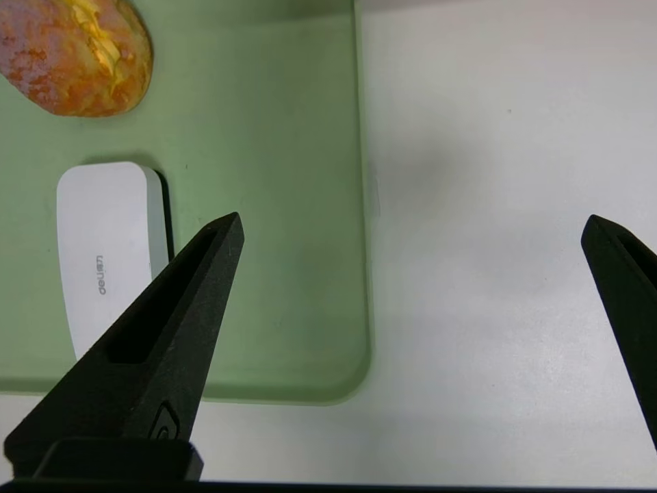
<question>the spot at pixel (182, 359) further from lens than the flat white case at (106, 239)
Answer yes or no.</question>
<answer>No</answer>
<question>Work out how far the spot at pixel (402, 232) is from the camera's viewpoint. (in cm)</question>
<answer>About 25.5 centimeters</answer>
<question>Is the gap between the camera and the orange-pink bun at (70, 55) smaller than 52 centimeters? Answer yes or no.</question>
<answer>Yes</answer>
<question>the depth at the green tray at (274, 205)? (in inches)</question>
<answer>About 10.7 inches</answer>
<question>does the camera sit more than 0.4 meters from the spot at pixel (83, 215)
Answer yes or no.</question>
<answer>No</answer>
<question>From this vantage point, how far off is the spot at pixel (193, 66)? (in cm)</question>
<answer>About 27.7 centimeters</answer>
